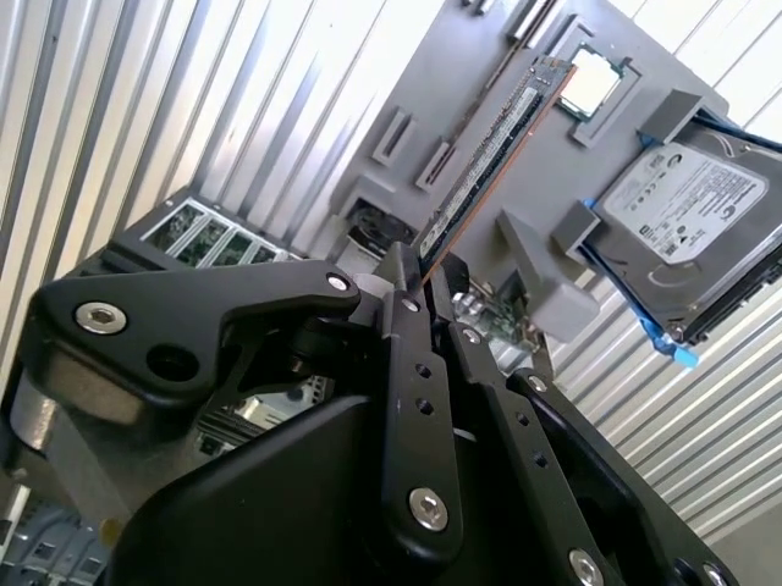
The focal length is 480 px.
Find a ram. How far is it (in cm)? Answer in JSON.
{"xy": [495, 145], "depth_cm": 13.4}
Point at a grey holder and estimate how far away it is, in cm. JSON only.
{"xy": [488, 48], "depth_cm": 31.4}
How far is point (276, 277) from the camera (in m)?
0.098
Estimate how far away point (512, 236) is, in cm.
33.1
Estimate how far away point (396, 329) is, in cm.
10.5
